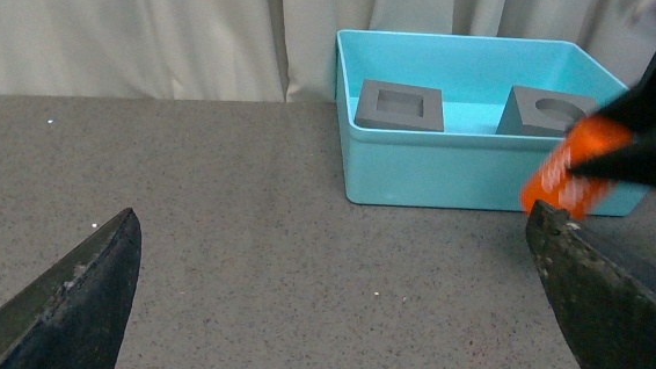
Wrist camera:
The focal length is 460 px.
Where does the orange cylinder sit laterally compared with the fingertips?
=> It's 19.0 cm to the right.
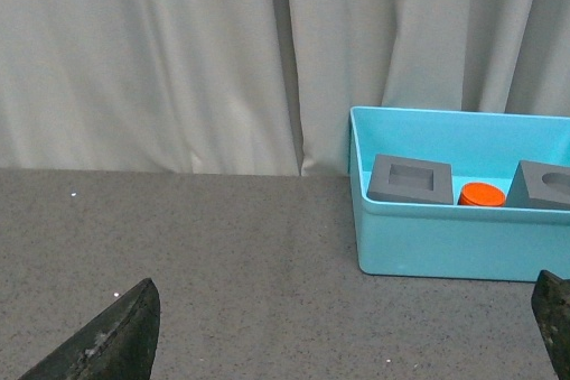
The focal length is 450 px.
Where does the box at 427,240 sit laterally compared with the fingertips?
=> It's 12.0 cm to the right.
